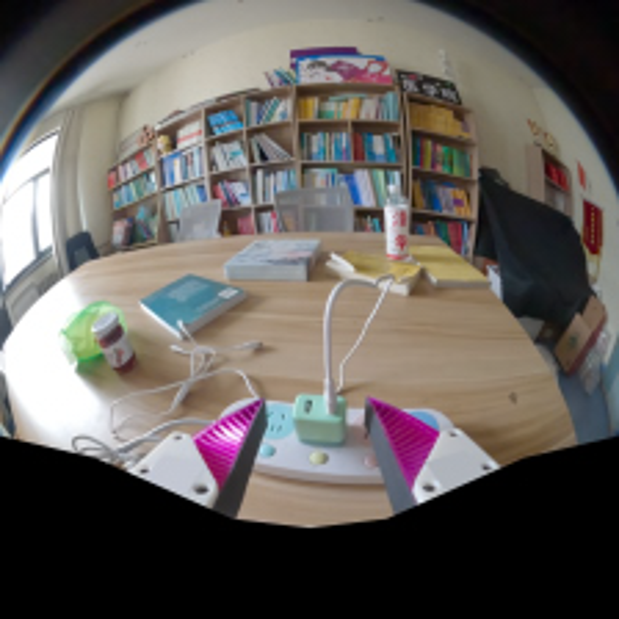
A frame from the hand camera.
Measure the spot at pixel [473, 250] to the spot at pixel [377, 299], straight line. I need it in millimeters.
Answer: approx. 1750 millimeters
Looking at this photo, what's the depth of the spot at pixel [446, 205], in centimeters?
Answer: approx. 159.0 centimeters
